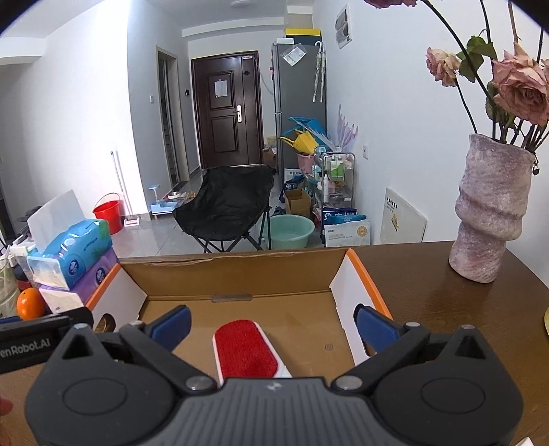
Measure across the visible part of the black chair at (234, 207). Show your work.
Real span ≈ 57.7 cm
Edge pixels: (172, 211), (270, 206)
Span in pixels = √((270 − 172)² + (211 − 206)²) = 98 px
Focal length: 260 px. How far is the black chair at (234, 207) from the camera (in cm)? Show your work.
Distance = focal length × real span / span in pixels = 260 × 57.7 / 98 = 153.1 cm
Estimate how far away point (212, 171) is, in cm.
156.3
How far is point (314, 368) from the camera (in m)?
0.249
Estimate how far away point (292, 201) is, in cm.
206.5
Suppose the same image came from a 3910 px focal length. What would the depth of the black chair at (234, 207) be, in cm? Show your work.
Distance = focal length × real span / span in pixels = 3910 × 57.7 / 98 = 2302.1 cm
